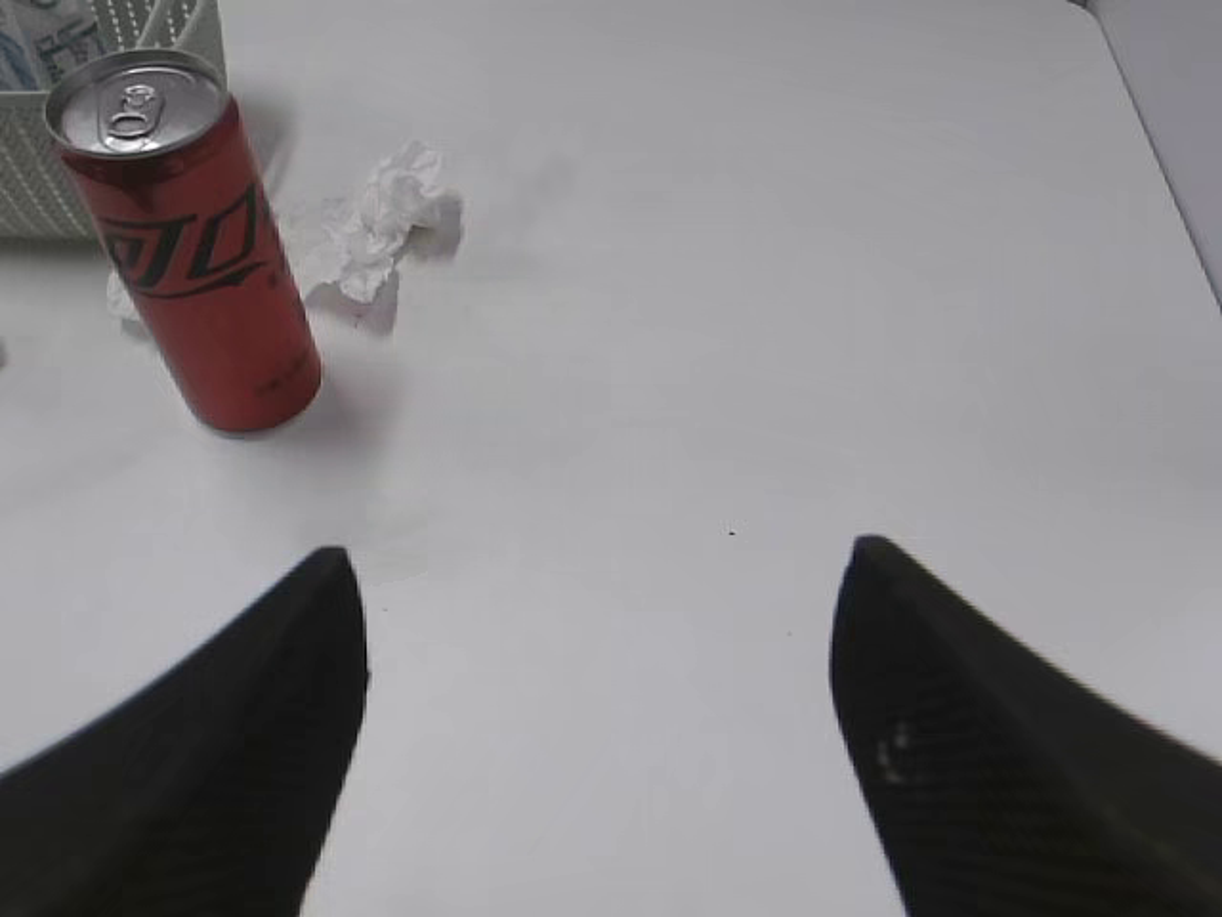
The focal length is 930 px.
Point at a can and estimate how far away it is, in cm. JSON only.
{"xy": [146, 123], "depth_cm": 28.0}
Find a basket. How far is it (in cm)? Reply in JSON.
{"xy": [41, 205], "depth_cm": 41.3}
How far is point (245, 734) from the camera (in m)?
0.086
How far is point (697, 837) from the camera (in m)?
0.298
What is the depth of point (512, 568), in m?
0.353
